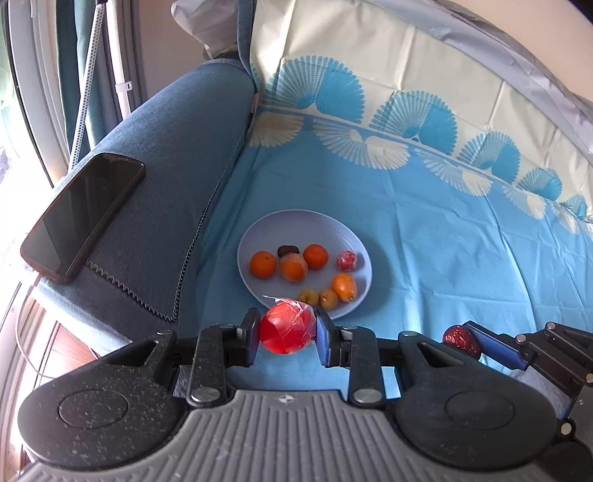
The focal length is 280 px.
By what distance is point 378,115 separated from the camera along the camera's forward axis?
2.156ft

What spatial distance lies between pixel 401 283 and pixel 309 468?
42.5 centimetres

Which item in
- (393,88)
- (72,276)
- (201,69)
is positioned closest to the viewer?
(72,276)

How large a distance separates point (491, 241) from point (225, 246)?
0.584 metres

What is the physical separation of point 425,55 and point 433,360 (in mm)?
767

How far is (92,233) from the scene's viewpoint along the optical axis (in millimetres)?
209

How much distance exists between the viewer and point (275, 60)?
1.875 feet

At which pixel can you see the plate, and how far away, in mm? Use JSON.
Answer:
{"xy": [361, 297], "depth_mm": 372}

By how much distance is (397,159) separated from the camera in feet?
2.168

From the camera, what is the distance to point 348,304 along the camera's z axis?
1.220 ft

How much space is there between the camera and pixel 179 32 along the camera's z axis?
674 mm

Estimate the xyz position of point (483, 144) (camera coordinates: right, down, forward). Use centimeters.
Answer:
(60.4, -32.0, 65.3)

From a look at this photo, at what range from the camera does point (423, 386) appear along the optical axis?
0.060 meters

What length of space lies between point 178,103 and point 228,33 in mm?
372

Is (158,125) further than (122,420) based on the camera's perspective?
Yes

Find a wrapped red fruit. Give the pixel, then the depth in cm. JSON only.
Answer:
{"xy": [287, 328], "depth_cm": 13.1}

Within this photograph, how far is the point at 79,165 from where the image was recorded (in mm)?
251

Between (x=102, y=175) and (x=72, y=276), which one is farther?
(x=102, y=175)

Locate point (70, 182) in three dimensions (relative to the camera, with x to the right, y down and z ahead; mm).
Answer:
(-241, -72, 227)
